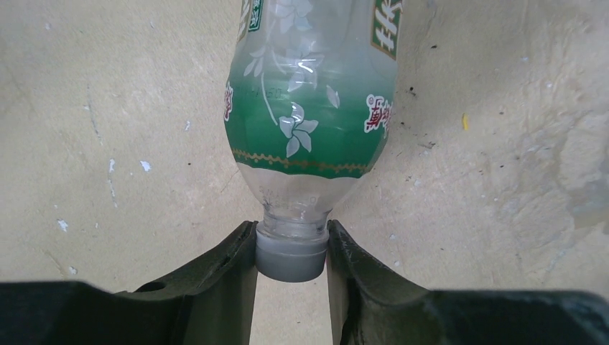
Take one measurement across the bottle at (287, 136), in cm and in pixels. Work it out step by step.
Real span ~ 5.6 cm
Edges: (226, 131), (384, 144)
Span in the image = sqrt((384 - 226)**2 + (144 - 131)**2) = 159 px
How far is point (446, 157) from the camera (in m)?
0.176
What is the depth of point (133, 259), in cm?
20.0
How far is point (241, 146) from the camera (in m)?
0.106
